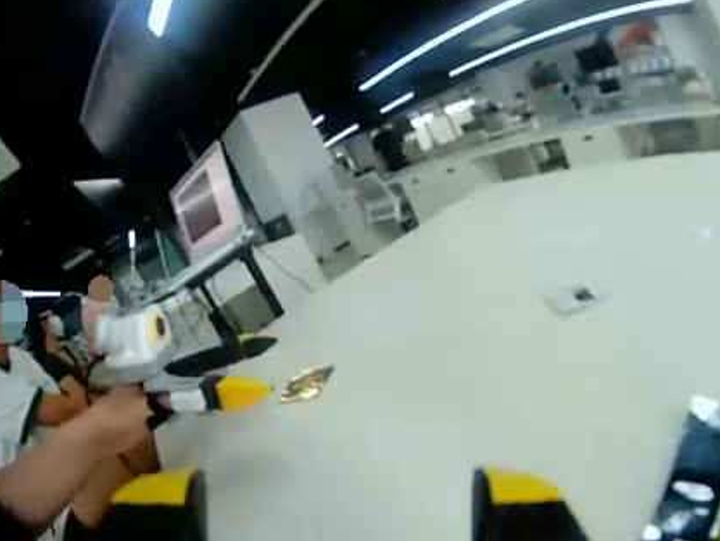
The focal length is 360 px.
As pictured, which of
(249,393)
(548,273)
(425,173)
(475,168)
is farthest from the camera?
(425,173)

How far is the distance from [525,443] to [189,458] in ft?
1.204

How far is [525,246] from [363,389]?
351 millimetres

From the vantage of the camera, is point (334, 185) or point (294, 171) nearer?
point (334, 185)

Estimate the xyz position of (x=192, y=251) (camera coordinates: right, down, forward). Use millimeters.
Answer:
(-500, -67, 1011)

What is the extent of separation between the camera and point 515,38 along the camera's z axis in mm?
4029

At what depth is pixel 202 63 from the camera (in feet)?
10.399

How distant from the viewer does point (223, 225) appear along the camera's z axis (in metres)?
0.868

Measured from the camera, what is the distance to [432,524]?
0.584 ft

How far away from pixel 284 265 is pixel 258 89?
3.425m

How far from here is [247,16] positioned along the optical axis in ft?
8.824

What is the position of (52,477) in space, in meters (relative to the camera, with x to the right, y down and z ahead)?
(-0.312, 0.200, 0.221)

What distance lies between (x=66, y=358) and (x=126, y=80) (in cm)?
145.7

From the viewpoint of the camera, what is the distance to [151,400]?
310 millimetres

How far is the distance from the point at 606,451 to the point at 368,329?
1.208 feet

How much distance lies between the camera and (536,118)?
14.510ft

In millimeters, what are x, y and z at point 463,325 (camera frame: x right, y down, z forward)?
(118, 60, 397)

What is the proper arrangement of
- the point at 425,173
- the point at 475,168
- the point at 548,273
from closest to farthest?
1. the point at 548,273
2. the point at 475,168
3. the point at 425,173

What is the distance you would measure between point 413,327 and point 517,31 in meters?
5.371

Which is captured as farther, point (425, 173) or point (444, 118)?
point (444, 118)

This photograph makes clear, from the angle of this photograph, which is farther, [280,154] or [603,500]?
[280,154]

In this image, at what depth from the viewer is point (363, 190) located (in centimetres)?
373.1

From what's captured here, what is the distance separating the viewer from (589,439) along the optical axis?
0.592 ft
